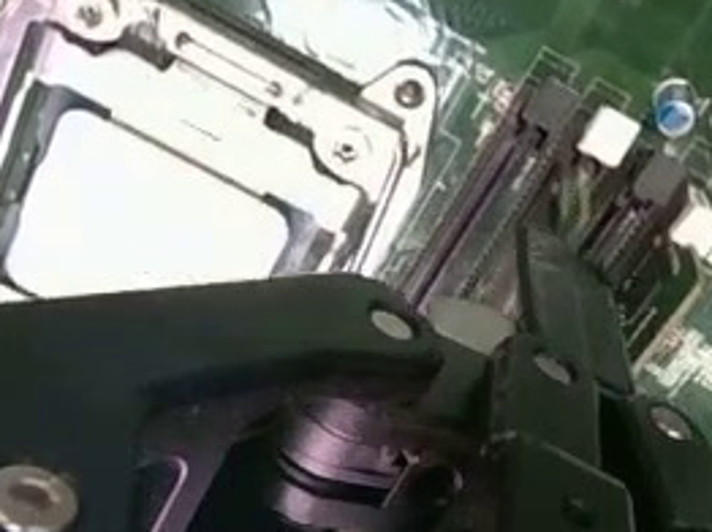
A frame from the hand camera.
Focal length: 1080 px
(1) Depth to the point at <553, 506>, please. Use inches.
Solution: 3.7 inches
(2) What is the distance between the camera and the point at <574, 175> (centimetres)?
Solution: 17.5 centimetres
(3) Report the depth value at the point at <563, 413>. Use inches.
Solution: 4.7 inches
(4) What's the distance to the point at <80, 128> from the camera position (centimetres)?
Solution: 19.0 centimetres
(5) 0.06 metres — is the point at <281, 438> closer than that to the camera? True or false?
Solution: false
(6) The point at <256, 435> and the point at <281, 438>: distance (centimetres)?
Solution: 0.3 centimetres
